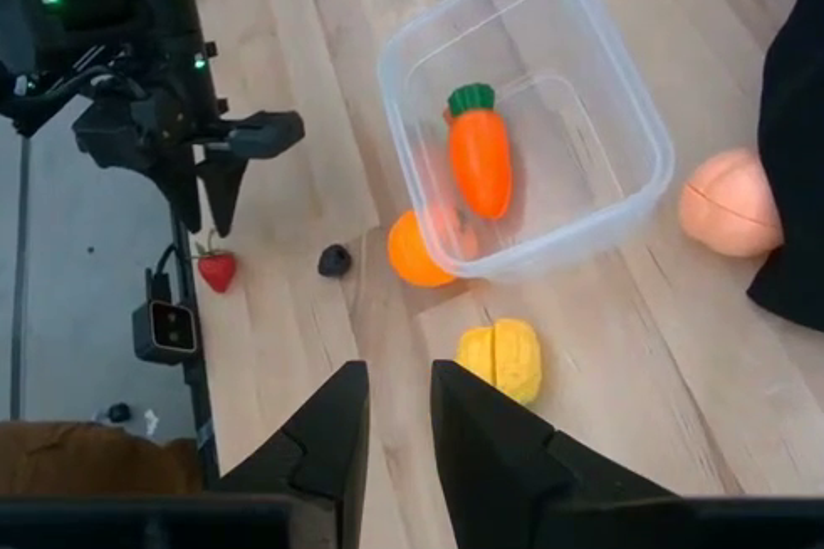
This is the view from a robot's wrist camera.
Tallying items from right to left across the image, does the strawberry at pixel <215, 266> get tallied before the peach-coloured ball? No.
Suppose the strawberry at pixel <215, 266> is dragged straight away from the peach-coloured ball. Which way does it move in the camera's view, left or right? Left.
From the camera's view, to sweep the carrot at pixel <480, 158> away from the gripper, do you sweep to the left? No.
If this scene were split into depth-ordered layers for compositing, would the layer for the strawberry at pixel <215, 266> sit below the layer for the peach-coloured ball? Yes.
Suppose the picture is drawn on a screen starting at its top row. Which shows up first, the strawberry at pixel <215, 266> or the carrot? The carrot.
